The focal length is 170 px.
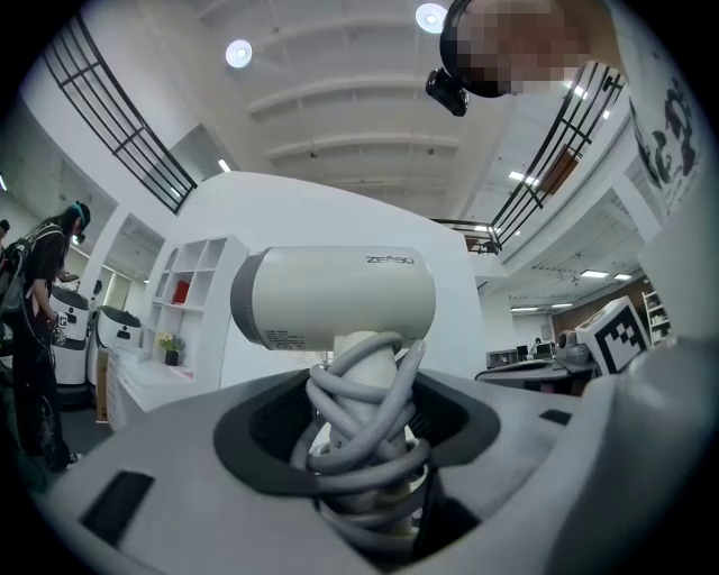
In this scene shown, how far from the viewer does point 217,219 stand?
5.329ft

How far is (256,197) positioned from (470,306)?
7.968 ft

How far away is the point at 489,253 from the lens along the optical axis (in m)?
3.18

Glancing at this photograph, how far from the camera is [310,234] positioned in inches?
54.93

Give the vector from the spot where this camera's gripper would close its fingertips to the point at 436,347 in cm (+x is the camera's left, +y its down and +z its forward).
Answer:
(-47.7, 33.1, 88.0)

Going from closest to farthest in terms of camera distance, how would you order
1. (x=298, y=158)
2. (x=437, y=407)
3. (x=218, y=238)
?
(x=437, y=407)
(x=218, y=238)
(x=298, y=158)

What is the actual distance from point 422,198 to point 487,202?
2196mm

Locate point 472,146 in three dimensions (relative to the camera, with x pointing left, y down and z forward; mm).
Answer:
(-2948, -3702, 3191)

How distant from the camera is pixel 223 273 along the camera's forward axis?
1.11 meters

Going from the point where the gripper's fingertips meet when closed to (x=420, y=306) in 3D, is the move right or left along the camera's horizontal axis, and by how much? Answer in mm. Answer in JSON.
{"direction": "right", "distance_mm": 29}

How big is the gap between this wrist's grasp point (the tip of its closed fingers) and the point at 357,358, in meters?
0.03

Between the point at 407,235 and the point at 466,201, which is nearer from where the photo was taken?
the point at 407,235

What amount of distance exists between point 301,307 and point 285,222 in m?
1.66

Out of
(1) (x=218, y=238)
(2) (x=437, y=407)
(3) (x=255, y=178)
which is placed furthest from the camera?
(3) (x=255, y=178)

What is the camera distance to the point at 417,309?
0.10m

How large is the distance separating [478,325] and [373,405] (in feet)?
4.17

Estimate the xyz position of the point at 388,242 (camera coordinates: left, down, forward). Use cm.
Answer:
(-22.2, -35.8, 130.6)

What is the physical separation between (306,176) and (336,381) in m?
6.08

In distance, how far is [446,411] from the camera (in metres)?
0.07

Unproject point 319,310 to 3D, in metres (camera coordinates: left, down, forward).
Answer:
(0.024, 0.014, 0.097)

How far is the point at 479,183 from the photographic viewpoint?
361.5 cm

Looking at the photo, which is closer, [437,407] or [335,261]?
[437,407]

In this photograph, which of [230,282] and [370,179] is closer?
[230,282]

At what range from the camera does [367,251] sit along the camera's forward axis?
10.6 cm

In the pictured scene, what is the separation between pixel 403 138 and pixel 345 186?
2.35 metres

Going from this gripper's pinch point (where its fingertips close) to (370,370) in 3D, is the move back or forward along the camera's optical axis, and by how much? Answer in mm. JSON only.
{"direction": "back", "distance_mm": 20}

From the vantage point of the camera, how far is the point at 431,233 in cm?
132.1
